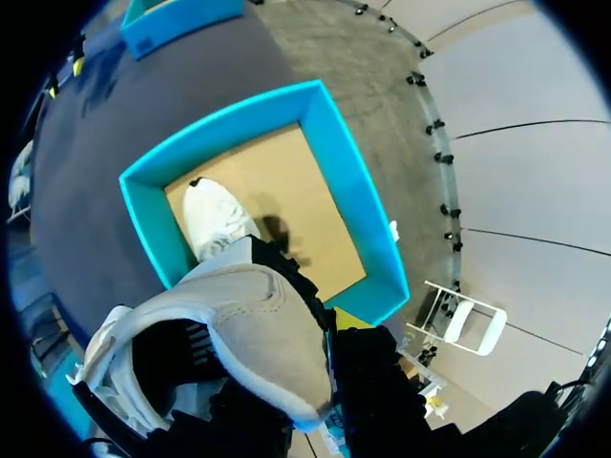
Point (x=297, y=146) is 0 mm above the work surface.
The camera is 365 mm above the work surface.
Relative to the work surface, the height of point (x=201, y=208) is 70 mm.
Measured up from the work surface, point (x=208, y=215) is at 74 mm.
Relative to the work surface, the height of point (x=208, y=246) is 89 mm.
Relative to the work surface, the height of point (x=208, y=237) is 85 mm.
